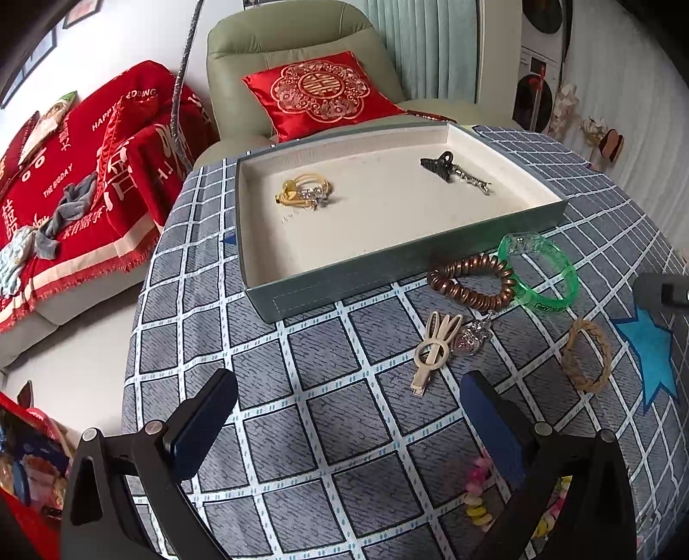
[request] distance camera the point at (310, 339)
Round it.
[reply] Its depth is about 16 centimeters.
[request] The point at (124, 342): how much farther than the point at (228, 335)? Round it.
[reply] The gap is 63 centimeters.
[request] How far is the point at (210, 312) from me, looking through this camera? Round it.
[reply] Close to 17 centimeters.
